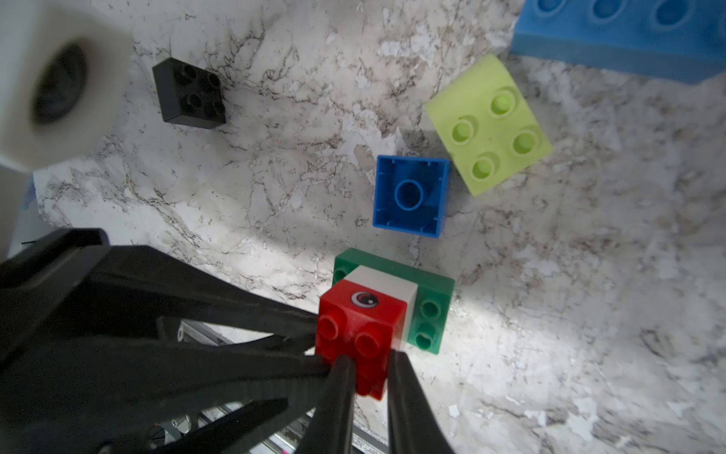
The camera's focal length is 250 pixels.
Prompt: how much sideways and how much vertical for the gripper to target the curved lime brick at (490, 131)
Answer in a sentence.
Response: To line the gripper up with the curved lime brick at (490, 131), it should move 49 mm right and 74 mm up.

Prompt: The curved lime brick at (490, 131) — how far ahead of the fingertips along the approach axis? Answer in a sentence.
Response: The remaining forward travel before the fingers are even with the curved lime brick at (490, 131) is 44 mm.

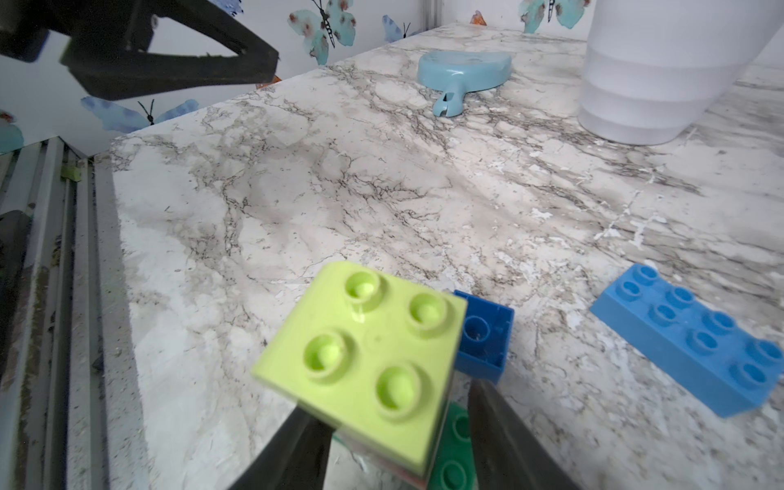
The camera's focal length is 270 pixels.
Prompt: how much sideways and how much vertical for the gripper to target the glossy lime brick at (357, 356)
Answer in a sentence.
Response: To line the gripper up with the glossy lime brick at (357, 356), it should move 8 mm left and 42 mm up.

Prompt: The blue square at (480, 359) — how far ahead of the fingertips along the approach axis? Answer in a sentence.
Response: The remaining forward travel before the fingers are even with the blue square at (480, 359) is 33 mm.

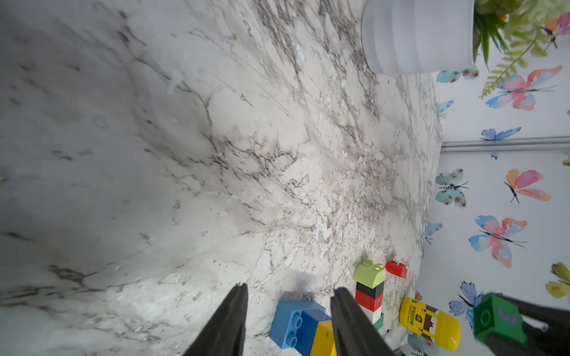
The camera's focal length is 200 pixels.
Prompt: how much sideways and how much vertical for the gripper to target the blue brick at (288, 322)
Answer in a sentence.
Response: To line the gripper up with the blue brick at (288, 322), it should move 1 mm right and 105 mm down.

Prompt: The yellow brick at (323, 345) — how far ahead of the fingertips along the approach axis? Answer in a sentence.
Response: The remaining forward travel before the fingers are even with the yellow brick at (323, 345) is 33 mm.

